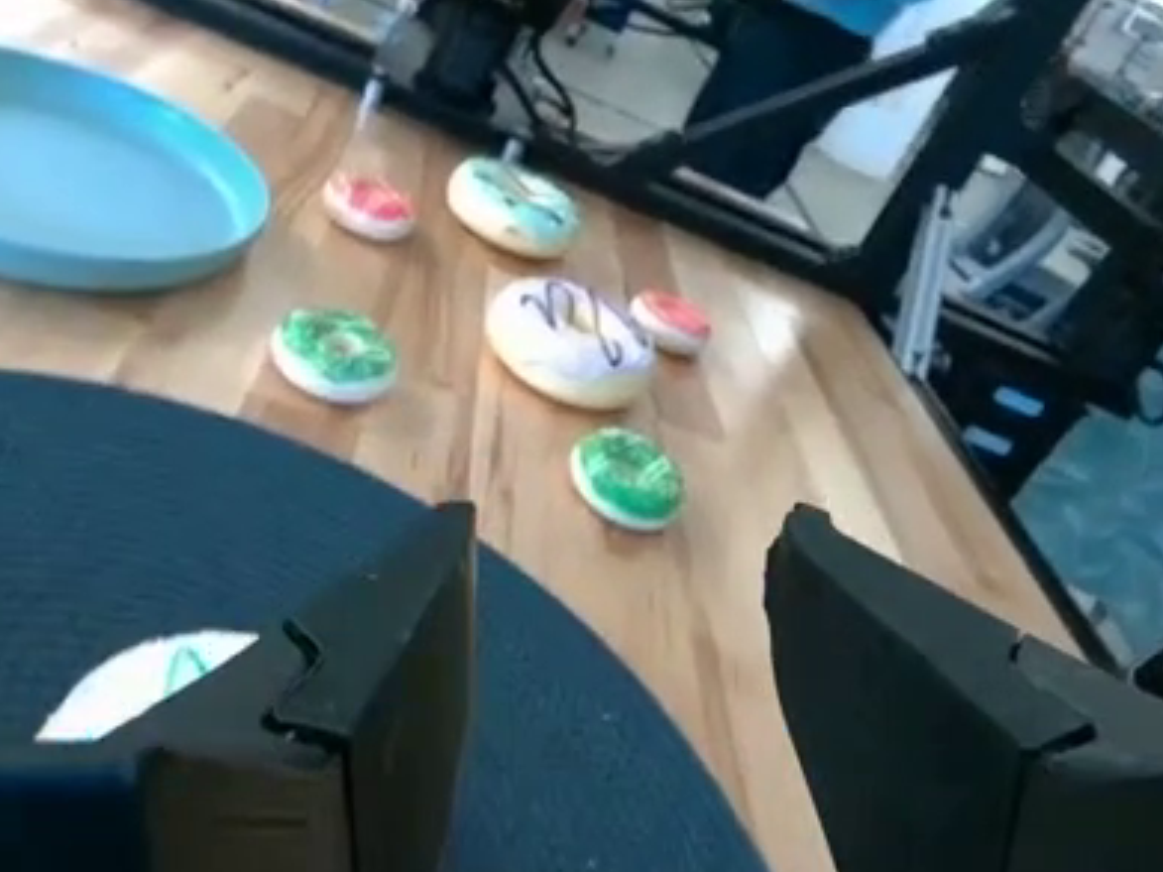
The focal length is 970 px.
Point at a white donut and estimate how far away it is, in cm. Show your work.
Position in the image: (575, 349)
Endpoints: (492, 304), (649, 382)
Size in pixels = √((649 - 492)² + (382 - 304)²) = 175 px
True size ≈ 8.4 cm
Depth = focal length · true size / size in pixels = 970 · 8.4 / 175 = 46.6 cm
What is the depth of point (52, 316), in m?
0.347
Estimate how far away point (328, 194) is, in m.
0.506
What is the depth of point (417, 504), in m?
0.344
